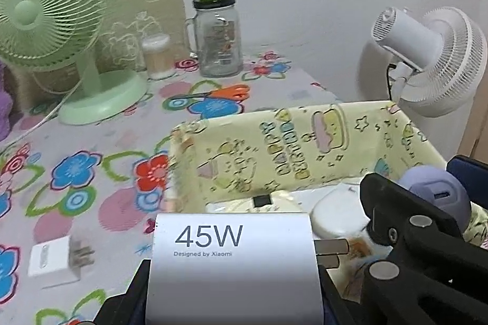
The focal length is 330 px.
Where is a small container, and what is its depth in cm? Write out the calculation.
Pixel: (159, 59)
Endpoints: (143, 60), (175, 52)
Apparent span = sqrt((175 - 143)^2 + (60 - 52)^2) = 33 px
Actual span: about 6.0 cm
Depth = focal length * actual span / apparent span = 330 * 6.0 / 33 = 60.0 cm
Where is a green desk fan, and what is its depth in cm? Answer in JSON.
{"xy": [43, 11], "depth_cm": 32.4}
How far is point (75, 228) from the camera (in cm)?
32.0
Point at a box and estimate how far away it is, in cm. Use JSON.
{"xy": [280, 149], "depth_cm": 27.4}
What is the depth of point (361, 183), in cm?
13.0
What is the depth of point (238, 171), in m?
0.28
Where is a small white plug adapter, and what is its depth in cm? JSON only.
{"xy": [61, 262], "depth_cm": 25.8}
